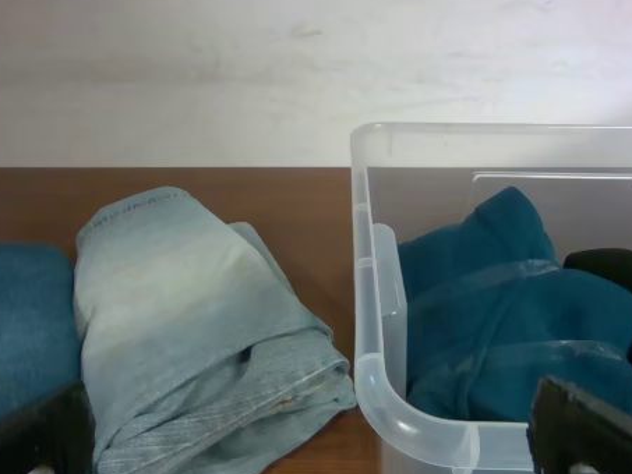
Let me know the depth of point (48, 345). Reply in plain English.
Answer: The estimated depth of point (48, 345) from the camera is 27.0 centimeters.
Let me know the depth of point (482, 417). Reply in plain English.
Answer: The estimated depth of point (482, 417) from the camera is 22.6 centimeters.
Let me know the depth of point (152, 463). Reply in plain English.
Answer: The estimated depth of point (152, 463) from the camera is 22.7 centimeters.
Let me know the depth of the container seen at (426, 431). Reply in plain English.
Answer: The estimated depth of the container seen at (426, 431) from the camera is 14.3 centimeters.
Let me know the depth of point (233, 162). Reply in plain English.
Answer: The estimated depth of point (233, 162) from the camera is 62.7 centimeters.
